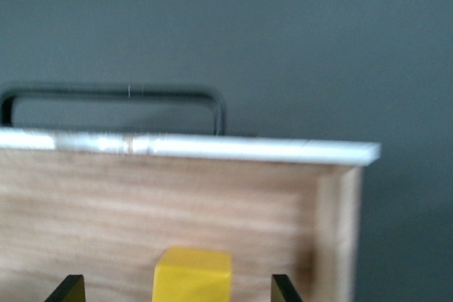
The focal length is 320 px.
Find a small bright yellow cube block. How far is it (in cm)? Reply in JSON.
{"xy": [191, 291], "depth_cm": 18.5}
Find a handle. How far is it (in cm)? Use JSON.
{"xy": [29, 92], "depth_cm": 22.7}
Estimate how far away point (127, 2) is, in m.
0.339
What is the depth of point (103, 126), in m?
0.358
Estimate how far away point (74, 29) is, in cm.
34.7
